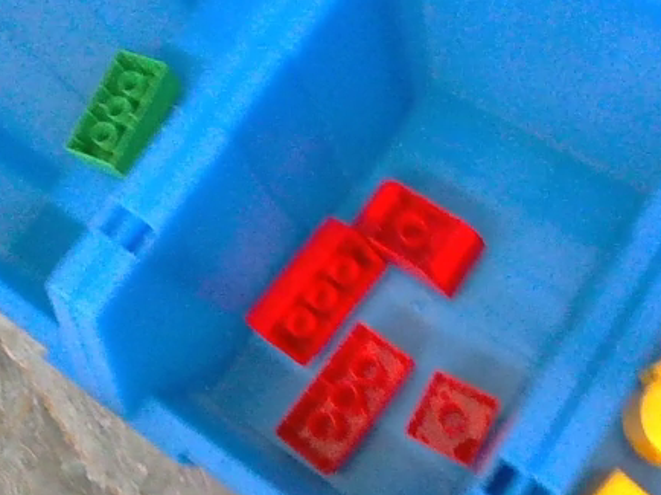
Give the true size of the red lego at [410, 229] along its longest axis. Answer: ~0.058 metres
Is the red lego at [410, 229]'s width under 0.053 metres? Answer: yes
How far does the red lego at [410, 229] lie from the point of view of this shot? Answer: ~0.282 metres
